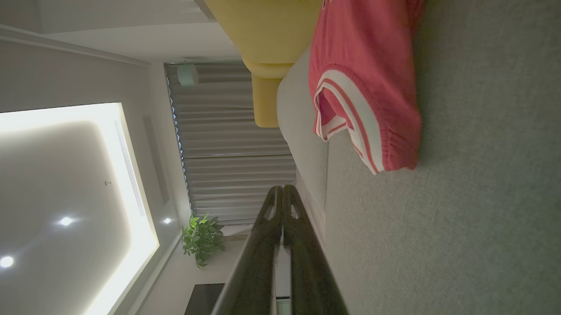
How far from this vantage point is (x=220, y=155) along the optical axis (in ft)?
12.81

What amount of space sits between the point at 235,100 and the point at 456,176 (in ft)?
12.44

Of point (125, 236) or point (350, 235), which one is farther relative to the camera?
point (125, 236)

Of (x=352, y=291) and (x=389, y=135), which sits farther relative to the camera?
(x=352, y=291)

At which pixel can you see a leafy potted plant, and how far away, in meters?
(201, 238), 3.392 meters

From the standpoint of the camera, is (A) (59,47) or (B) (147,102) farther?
(B) (147,102)

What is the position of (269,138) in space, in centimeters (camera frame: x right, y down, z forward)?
(-20.7, -64.6, 384.4)

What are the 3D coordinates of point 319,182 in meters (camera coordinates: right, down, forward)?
(0.116, 0.024, 0.646)

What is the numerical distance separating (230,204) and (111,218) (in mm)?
1948

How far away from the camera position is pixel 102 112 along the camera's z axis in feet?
8.41

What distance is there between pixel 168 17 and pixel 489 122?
2.02 metres

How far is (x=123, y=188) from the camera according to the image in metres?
2.96

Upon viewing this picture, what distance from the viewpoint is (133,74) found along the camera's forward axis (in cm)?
302.0

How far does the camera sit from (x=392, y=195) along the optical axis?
0.636ft

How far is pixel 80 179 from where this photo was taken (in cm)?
227.4

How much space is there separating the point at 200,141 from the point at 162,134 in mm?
649

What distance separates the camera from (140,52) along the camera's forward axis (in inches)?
97.97

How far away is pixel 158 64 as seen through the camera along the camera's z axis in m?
3.34
